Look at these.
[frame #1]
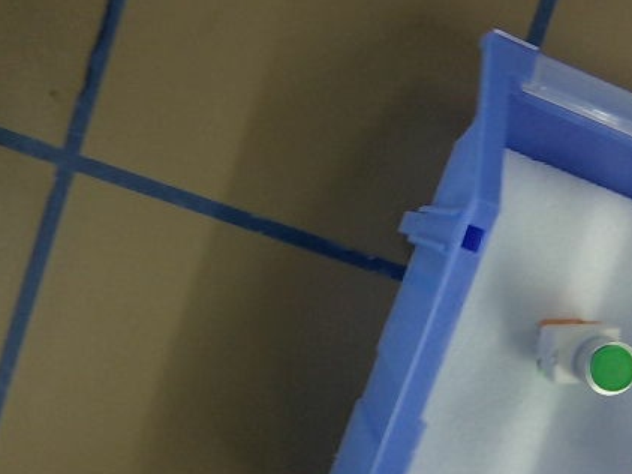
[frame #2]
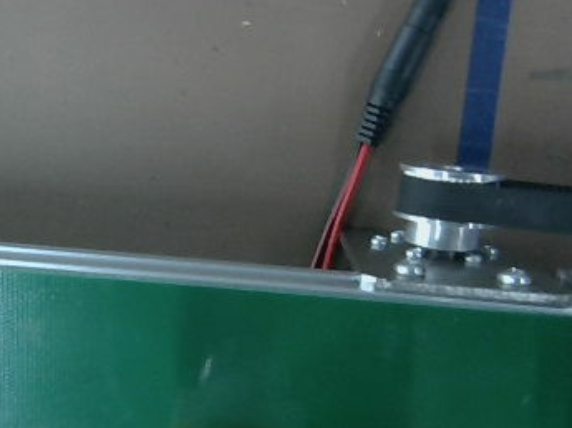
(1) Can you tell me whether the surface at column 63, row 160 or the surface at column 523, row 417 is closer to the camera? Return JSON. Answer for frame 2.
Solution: {"answer": "surface at column 523, row 417"}
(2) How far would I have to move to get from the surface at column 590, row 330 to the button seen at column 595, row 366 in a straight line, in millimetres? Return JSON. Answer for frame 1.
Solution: {"answer_mm": 48}
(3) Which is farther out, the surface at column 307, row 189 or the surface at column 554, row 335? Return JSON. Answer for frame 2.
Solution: {"answer": "surface at column 307, row 189"}
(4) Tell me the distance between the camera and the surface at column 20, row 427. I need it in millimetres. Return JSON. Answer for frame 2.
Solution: {"answer_mm": 185}
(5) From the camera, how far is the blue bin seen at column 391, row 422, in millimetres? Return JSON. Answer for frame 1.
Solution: {"answer_mm": 296}
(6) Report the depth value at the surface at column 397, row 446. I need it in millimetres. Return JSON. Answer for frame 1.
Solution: {"answer_mm": 297}
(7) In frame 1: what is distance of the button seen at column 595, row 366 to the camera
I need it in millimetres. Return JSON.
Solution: {"answer_mm": 352}
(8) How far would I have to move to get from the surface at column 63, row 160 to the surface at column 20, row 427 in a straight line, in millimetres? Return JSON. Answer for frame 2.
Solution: {"answer_mm": 92}
